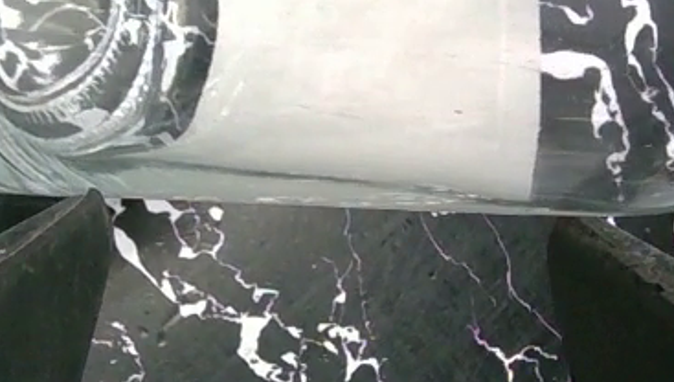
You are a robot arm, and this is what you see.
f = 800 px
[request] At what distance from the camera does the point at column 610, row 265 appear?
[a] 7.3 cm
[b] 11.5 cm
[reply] [b]
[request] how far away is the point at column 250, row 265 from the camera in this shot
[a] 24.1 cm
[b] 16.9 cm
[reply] [a]
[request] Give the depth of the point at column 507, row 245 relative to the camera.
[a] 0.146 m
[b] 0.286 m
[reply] [b]
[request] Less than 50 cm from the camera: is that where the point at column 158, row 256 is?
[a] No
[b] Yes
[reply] [b]
